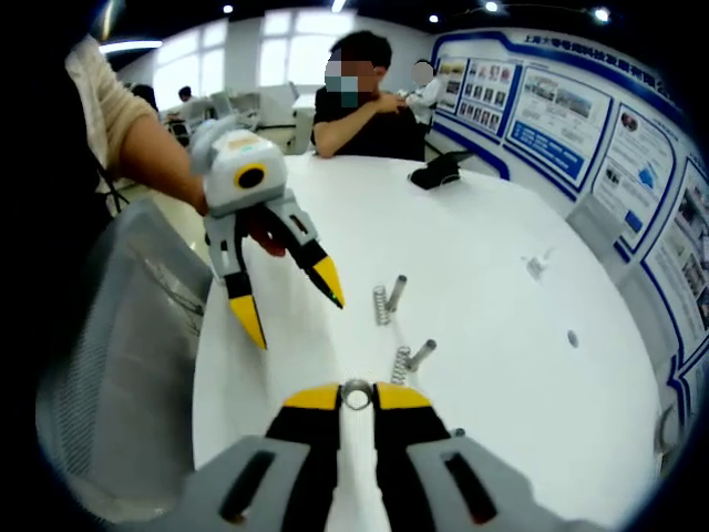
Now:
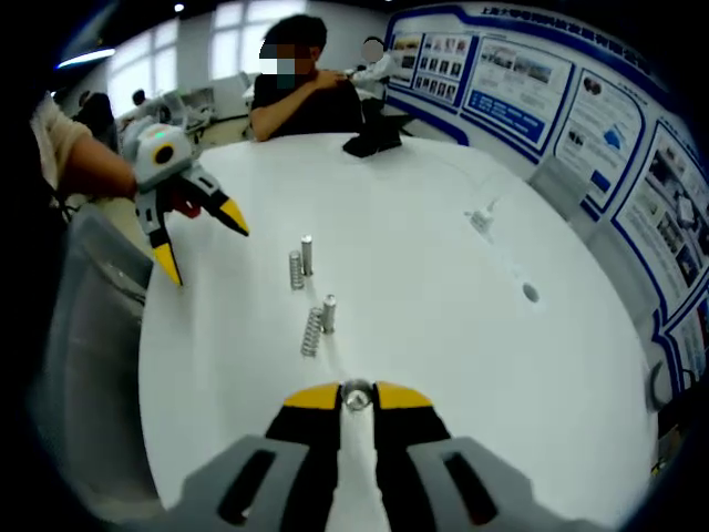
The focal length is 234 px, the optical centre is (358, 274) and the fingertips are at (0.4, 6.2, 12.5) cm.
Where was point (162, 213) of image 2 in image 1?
[240, 245]
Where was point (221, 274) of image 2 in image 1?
[294, 314]
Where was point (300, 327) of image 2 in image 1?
[384, 361]
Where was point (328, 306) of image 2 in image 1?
[427, 350]
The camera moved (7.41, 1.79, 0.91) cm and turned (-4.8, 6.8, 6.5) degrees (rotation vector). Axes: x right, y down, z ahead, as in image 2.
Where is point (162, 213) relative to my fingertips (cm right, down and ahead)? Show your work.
In image 1: (240, 245)
Lens distortion: too large to triangulate
Depth: about 18.7 cm
Right of the camera: about -22.1 cm
Down from the camera: about -6.9 cm
Offset = (right, down, depth) - fingertips = (-22.1, -6.9, 18.7) - (0.4, 6.2, 12.5) = (-22.5, -13.1, 6.2) cm
Between the fingers? no
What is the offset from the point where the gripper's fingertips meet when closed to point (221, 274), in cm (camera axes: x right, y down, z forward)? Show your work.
In image 1: (294, 314)
Lens distortion: too large to triangulate
Depth: about 27.1 cm
Right of the camera: about -18.2 cm
Down from the camera: about 0.0 cm
Offset = (right, down, depth) - fingertips = (-18.2, 0.0, 27.1) - (0.4, 6.2, 12.5) = (-18.6, -6.2, 14.6) cm
Between the fingers? no
